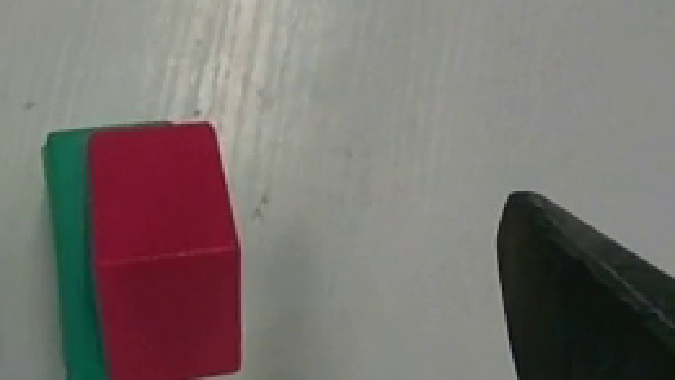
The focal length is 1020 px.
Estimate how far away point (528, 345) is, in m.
0.132
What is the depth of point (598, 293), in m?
0.103
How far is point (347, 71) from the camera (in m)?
0.319
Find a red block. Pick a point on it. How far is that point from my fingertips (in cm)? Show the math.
Where the fingertips would meet: at (228, 213), depth: about 14.9 cm
Red block: at (161, 218), depth: about 21.1 cm
Forward = object depth - fingertip depth = 21.1 - 14.9 = 6.2 cm
Right of the fingertips: about -1.6 cm
Down from the fingertips: about 0.9 cm
Total distance = sqrt(forward^2 + right^2 + down^2) = sqrt(6.2^2 + (-1.6)^2 + 0.9^2) = 6.5 cm
